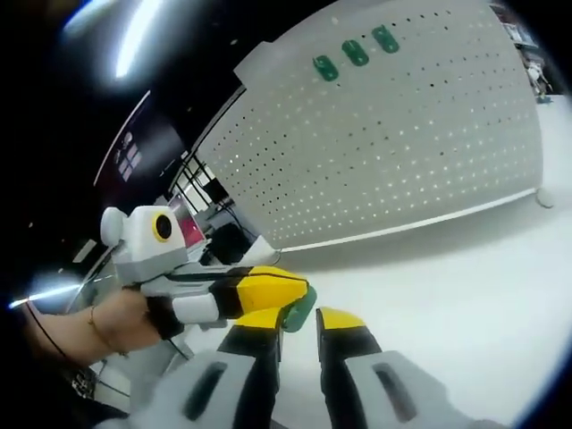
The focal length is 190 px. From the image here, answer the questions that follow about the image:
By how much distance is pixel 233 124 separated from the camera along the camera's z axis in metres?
0.335

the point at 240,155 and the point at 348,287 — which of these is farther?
the point at 240,155

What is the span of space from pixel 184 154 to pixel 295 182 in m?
0.448

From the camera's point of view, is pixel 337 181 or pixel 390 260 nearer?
pixel 390 260

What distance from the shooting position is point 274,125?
30.5 cm

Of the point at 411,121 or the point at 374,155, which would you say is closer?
the point at 411,121

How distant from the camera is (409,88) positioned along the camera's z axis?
178 millimetres

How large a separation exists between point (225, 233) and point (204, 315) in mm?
2772

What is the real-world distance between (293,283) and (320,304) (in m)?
0.215

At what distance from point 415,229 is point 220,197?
2.950 metres

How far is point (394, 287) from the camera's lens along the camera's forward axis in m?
0.245

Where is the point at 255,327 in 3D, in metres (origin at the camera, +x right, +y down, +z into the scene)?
(-0.020, 0.051, 0.076)

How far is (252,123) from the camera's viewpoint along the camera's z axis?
1.048 feet

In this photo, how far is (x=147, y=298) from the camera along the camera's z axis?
10.1 centimetres

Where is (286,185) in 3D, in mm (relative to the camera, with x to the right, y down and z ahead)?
(-22, -68, 382)

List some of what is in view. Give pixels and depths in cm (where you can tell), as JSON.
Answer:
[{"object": "white pegboard", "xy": [403, 151], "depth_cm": 24.3}, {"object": "green hook", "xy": [302, 311], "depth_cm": 12.7}, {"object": "white table", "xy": [464, 287]}]

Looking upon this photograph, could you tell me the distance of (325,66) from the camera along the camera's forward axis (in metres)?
0.206

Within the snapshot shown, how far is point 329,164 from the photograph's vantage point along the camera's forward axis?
0.314 metres
